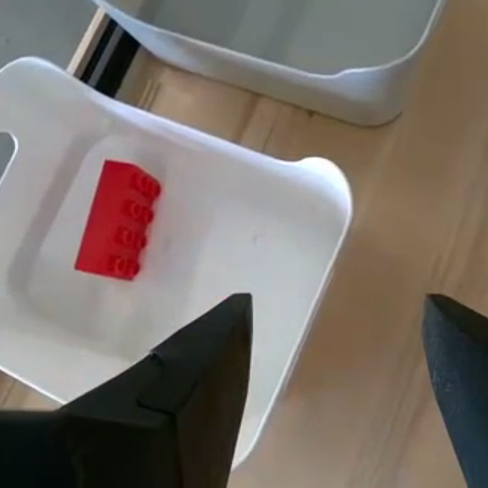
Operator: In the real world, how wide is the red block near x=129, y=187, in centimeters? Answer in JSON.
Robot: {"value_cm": 3}
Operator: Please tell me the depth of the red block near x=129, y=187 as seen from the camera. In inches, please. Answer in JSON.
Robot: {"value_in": 11}
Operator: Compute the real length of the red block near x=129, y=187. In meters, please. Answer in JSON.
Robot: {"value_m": 0.06}
